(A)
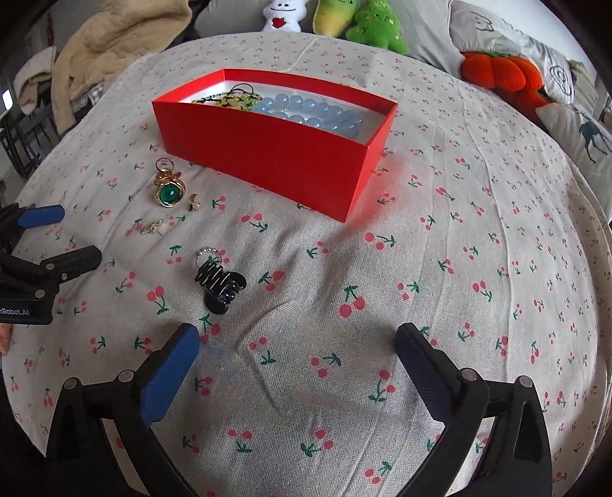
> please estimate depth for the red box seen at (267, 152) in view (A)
13.1 cm
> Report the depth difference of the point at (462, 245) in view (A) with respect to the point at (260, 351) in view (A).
3.9 cm
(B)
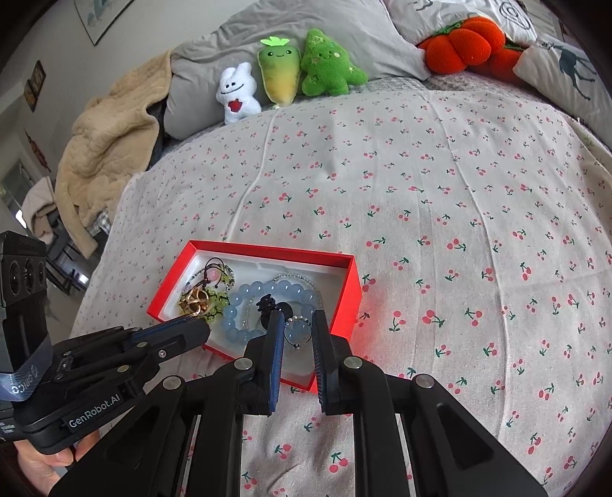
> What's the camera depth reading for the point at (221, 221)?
32.0 cm
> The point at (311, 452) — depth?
13.0 cm
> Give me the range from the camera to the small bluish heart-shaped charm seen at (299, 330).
15.6 cm
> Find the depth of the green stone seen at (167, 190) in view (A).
14.4 cm
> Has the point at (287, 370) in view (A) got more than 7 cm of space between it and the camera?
yes
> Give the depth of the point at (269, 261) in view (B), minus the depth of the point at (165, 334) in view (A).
9.8 cm
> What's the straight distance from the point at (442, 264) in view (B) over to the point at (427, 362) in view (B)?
8.8 cm
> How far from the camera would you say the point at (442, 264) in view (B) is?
18.0 cm
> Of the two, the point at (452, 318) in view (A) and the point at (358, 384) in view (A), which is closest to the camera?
the point at (358, 384) in view (A)
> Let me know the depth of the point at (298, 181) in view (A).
13.8 cm
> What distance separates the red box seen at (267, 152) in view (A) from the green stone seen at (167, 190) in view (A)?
7.7 cm
